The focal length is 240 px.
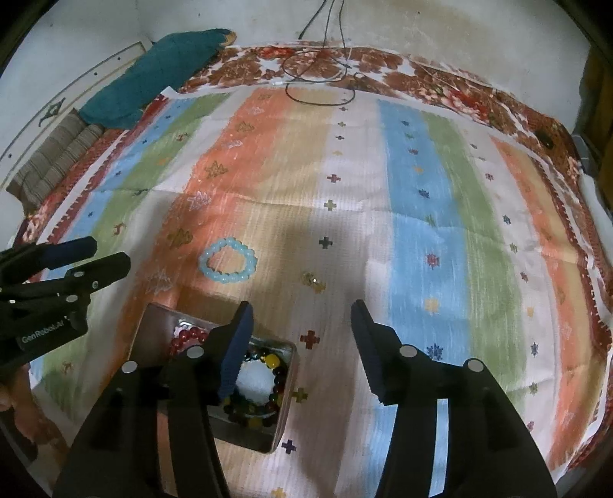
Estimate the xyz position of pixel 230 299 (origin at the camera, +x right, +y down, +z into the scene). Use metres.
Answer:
(-0.082, 0.052, 0.244)

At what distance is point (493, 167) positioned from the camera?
37.4cm

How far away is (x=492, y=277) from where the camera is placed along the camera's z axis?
0.249 metres

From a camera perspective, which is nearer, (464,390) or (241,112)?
(464,390)

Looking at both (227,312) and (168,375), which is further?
(227,312)

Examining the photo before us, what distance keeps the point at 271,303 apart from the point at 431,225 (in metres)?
0.230

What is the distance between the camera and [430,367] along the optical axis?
0.066m

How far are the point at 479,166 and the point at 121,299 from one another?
2.166 ft

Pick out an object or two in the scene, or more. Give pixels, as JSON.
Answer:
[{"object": "dark multicoloured bracelet", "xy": [261, 398]}, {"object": "tin", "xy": [283, 406]}]

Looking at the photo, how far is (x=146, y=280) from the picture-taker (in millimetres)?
243

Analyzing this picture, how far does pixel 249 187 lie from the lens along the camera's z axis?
327 mm

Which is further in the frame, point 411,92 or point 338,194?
point 411,92

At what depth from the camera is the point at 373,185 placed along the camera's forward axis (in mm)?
325

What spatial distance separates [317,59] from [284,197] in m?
0.630

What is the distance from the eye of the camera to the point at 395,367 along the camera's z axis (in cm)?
7.1

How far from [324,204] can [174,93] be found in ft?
2.169

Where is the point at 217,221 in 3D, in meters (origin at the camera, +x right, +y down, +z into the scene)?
(-0.116, -0.038, 0.294)

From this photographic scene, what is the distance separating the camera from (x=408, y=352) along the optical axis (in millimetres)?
75
